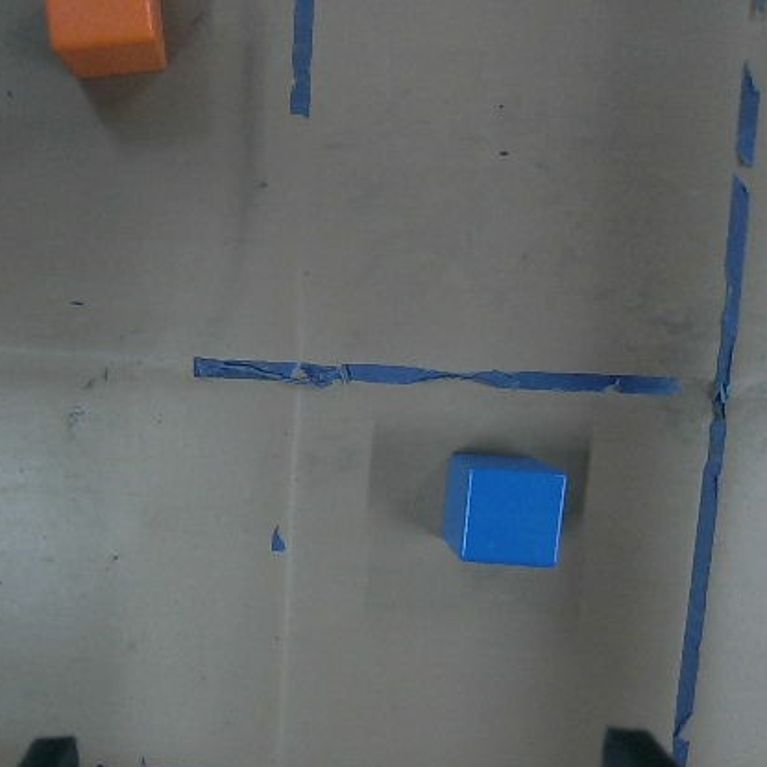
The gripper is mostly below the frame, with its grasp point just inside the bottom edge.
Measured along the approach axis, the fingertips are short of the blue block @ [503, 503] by 0.27 metres.
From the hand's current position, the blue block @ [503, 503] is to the right.
